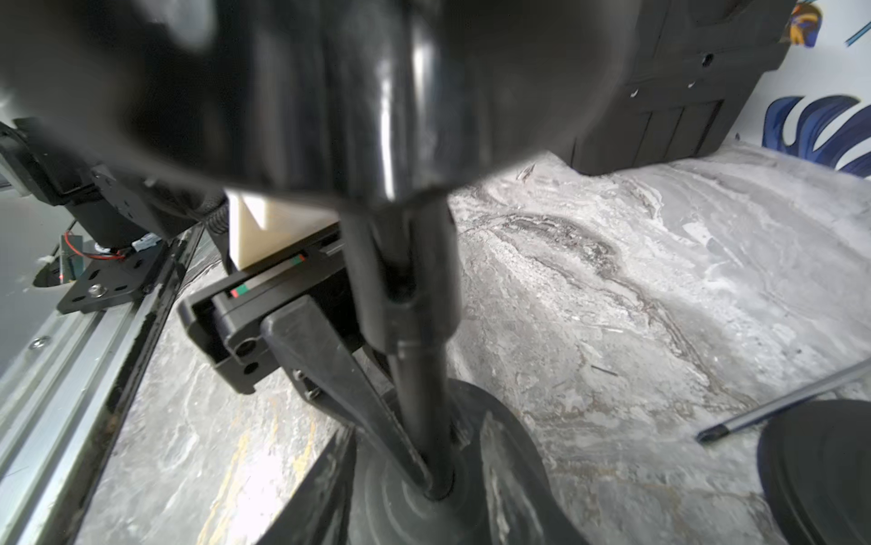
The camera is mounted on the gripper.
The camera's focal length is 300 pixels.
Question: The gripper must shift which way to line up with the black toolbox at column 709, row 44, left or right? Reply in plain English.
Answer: I'd say right.

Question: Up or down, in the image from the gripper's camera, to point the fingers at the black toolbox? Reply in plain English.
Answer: Up from the camera's view.

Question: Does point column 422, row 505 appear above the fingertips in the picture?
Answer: No.

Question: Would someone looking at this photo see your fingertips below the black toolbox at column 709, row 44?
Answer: Yes.

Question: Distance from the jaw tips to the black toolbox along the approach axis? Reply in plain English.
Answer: Approx. 11.8 in.

